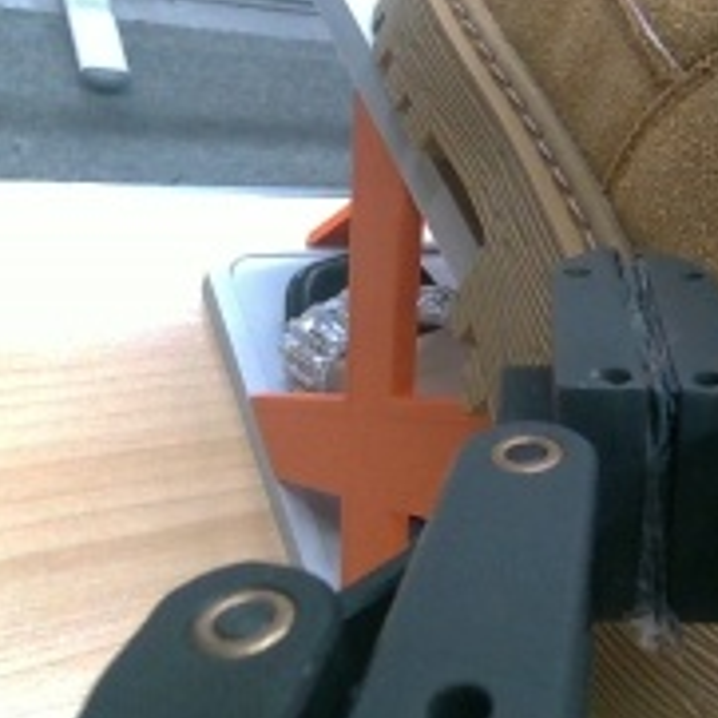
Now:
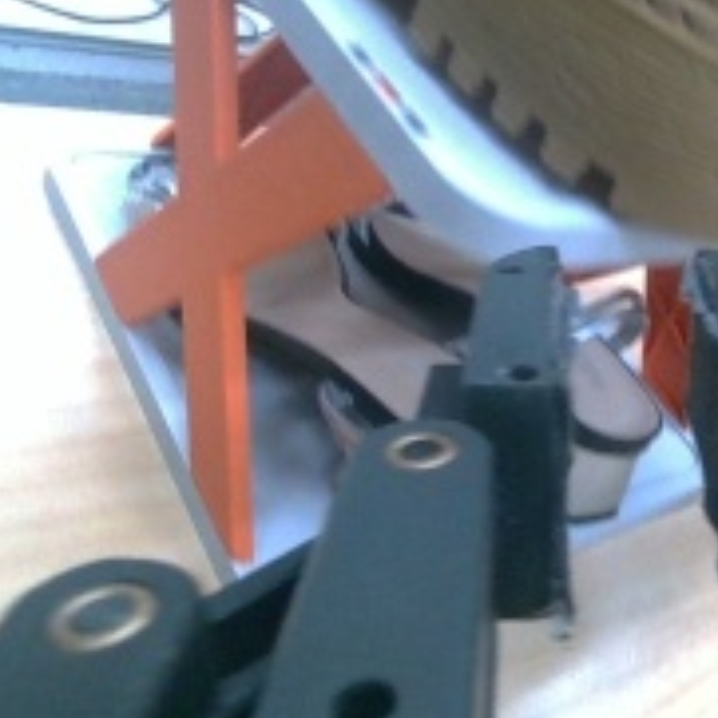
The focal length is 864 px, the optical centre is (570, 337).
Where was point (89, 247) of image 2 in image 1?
[244, 377]
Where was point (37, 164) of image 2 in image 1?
[197, 258]
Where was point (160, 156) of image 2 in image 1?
[317, 265]
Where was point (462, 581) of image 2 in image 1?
on the gripper
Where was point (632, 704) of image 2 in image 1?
out of view
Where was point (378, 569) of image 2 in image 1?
on the gripper
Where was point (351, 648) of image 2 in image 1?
on the gripper
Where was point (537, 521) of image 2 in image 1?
on the gripper
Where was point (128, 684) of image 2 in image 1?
on the gripper
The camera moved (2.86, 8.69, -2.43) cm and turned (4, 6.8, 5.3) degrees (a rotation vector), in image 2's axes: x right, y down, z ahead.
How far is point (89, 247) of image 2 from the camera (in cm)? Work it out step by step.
In image 1: (244, 377)
Lens distortion: small
With the camera's turn undone = (244, 377) rotated by (-4, -6.8, -5.3) degrees = (126, 478)
Disparity in y = 478 - 247 = 231 px
Pixels from centre = 478 - 337 = 141 px
Depth = (focal length * move down - pixels from centre * move ahead) / disparity = (864 * 8.69 - 141 * (-2.43)) / 231 = (7508.16 - (-342.63)) / 231 = 7850.79 / 231 = 34.0 cm
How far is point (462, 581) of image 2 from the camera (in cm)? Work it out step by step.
In image 1: it moves with the camera, so can't triangulate
Estimated depth: about 6.0 cm
